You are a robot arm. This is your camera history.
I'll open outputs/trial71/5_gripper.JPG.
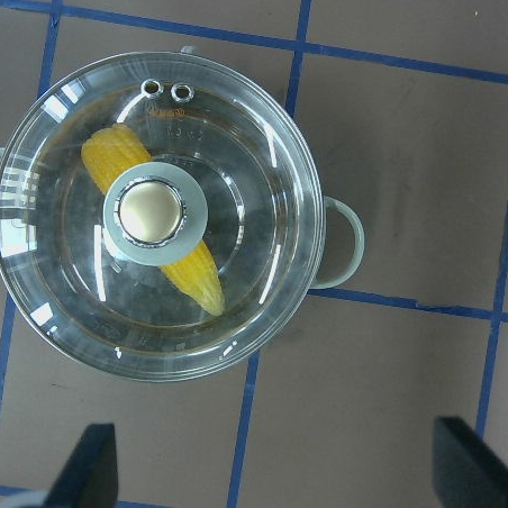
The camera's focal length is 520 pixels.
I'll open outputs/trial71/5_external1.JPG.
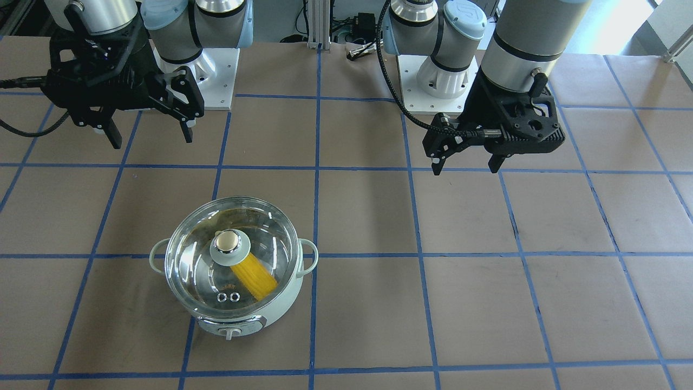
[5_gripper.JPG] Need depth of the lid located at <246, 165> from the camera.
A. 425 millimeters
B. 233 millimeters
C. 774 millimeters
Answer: A
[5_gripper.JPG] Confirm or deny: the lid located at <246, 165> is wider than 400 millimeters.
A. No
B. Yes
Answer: A
